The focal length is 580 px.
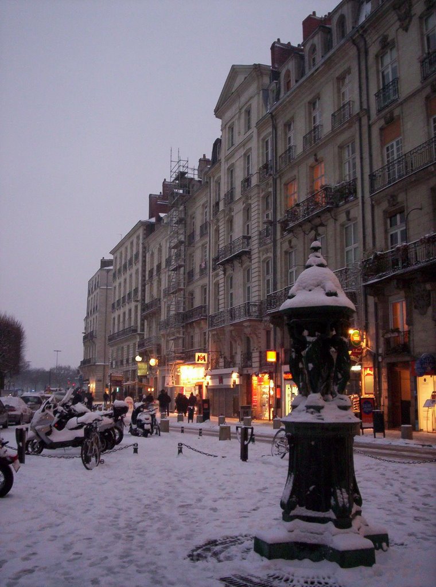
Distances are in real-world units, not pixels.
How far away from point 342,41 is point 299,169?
660 centimetres

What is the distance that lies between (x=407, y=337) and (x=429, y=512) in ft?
48.9

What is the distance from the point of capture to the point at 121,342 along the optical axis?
68500 mm

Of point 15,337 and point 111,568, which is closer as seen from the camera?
point 111,568

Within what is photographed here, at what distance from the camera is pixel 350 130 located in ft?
86.4

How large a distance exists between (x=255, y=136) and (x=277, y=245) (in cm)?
793

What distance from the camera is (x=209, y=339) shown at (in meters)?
40.3

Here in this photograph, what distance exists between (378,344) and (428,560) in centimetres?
1826

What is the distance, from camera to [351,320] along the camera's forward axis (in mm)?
23375

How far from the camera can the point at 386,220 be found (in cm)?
2373

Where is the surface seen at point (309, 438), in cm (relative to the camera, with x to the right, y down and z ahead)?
(95, 150, 603)

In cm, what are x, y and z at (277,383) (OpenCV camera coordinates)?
(315, 475, 3059)

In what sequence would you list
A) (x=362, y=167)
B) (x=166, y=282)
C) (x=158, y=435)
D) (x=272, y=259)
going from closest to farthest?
(x=158, y=435) → (x=362, y=167) → (x=272, y=259) → (x=166, y=282)

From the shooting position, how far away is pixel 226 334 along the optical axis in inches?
1455

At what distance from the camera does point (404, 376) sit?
2339cm

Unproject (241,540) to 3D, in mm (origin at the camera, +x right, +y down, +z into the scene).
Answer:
(256, 2666, 6266)

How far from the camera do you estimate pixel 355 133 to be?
84.7 ft

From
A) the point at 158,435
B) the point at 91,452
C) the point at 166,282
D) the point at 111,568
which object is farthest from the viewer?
the point at 166,282

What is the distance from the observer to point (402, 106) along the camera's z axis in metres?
23.0

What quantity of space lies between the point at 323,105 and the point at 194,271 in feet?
66.3

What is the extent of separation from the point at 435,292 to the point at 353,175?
25.9ft

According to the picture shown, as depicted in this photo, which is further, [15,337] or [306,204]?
[15,337]
